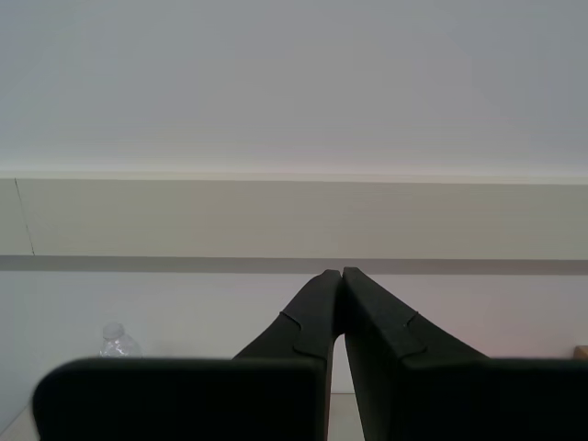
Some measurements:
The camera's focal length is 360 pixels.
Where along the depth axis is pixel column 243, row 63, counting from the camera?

Somewhere near 15.5 inches.

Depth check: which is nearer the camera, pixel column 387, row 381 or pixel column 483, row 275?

The closer one is pixel column 387, row 381.

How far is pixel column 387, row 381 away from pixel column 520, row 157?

Looks like 17.9 inches.

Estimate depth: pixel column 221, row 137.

Close to 16.6 inches.

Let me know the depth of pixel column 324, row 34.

Its depth is about 15.1 inches.

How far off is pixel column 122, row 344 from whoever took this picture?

Depth: 20.4 inches.

